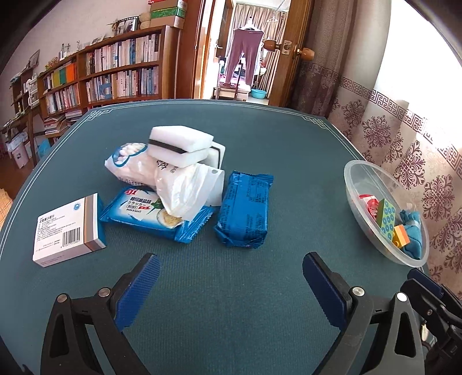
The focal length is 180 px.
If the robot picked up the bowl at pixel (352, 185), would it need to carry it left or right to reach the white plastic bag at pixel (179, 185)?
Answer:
left
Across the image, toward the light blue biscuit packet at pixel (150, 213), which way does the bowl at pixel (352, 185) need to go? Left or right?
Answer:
left
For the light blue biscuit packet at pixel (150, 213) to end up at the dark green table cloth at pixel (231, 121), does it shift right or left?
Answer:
right
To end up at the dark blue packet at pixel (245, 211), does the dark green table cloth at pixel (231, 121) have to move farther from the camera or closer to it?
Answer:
closer
